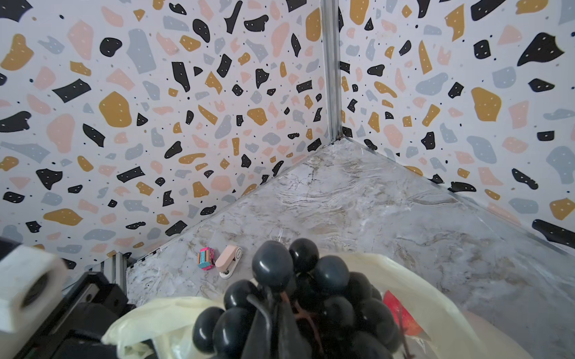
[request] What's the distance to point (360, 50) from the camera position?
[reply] 57.6 centimeters.
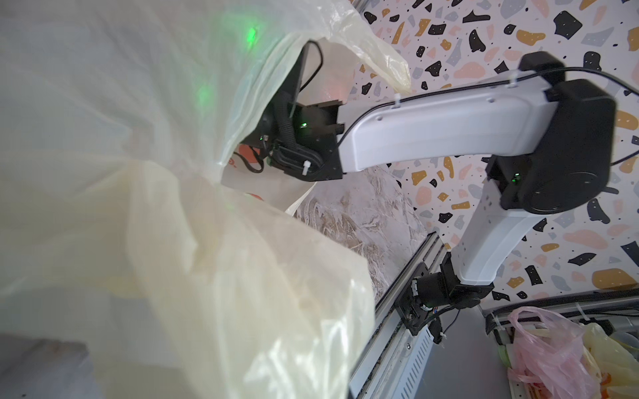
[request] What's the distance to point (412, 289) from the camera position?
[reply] 49.3 centimeters.
